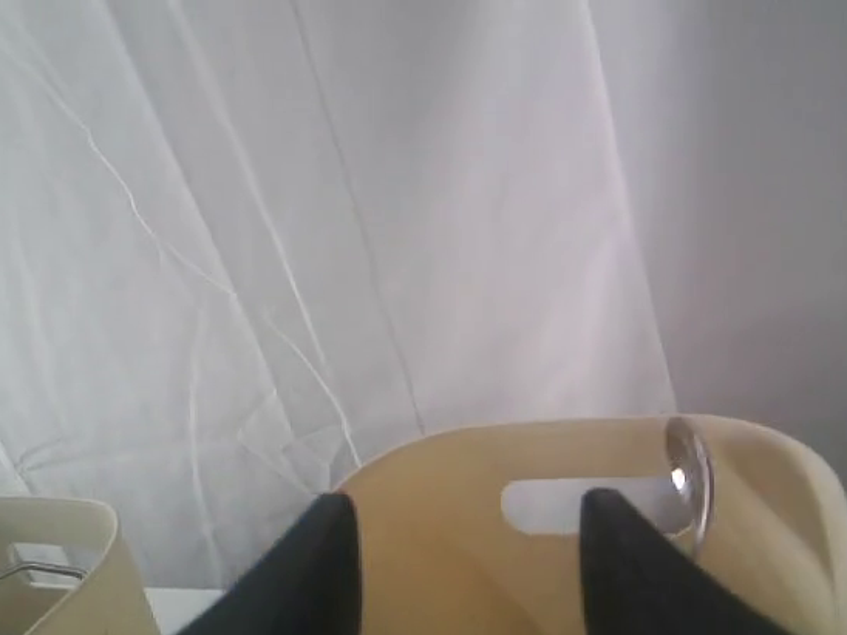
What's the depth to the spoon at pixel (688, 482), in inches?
10.5

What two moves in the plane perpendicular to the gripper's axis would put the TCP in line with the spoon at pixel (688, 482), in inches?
right by 3.2 and down by 2.6

